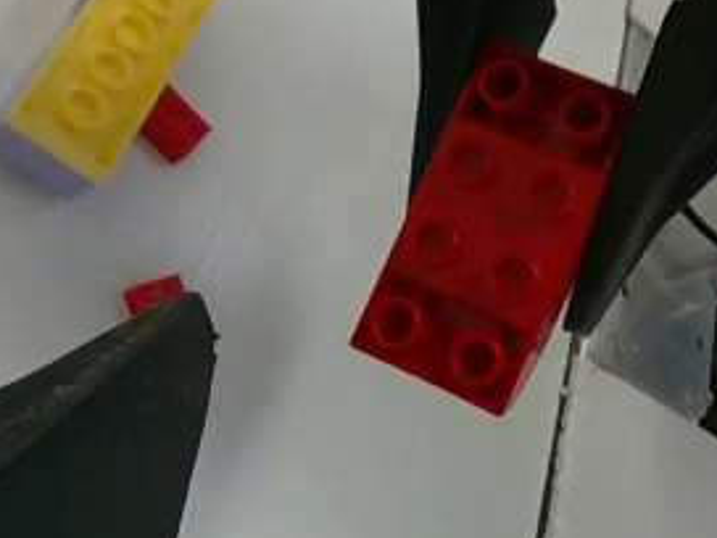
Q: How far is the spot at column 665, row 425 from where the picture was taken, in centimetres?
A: 48.2 centimetres
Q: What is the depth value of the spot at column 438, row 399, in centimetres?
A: 40.8 centimetres
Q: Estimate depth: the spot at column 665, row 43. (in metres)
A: 0.168 metres
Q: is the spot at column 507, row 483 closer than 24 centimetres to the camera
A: no
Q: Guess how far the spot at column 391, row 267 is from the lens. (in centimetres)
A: 19.2 centimetres
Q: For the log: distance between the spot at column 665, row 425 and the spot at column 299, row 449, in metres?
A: 0.202 metres
